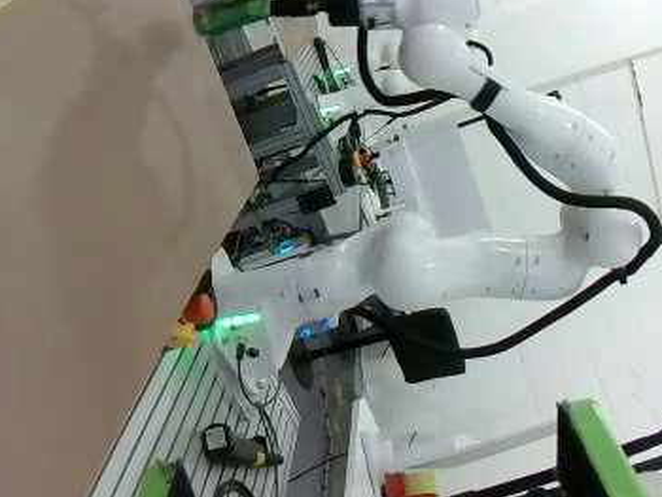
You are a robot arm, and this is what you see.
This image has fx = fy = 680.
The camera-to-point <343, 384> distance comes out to 4.07 metres.
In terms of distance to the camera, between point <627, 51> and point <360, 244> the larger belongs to point <627, 51>.
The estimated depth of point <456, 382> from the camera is 4.19 metres.
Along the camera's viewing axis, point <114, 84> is 0.75 metres out.
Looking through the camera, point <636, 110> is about 4.54 metres away.
